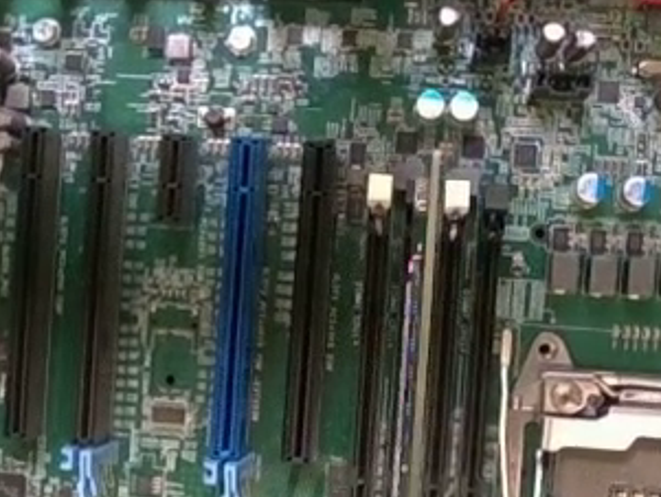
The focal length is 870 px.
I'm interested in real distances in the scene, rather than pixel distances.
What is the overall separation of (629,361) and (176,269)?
0.431ft

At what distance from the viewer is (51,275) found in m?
0.251

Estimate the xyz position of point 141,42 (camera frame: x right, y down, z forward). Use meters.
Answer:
(-0.055, -0.060, 0.259)

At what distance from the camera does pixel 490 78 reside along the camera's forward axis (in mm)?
250

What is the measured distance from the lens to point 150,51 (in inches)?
10.15

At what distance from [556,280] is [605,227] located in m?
0.021

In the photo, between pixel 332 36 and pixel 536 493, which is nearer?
pixel 536 493

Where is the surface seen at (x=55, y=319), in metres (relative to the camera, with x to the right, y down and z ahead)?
(-0.081, 0.021, 0.253)

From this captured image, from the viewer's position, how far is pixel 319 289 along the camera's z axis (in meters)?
0.241

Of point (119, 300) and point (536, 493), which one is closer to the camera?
point (536, 493)

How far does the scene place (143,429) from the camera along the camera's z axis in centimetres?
24.9

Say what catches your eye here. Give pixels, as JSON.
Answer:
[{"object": "ram", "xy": [422, 346]}]

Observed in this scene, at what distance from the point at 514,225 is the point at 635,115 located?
0.045m

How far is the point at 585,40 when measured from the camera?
238 millimetres

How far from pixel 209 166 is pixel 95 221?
0.119 feet

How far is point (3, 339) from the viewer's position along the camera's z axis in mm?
252

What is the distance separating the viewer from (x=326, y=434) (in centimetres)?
24.5
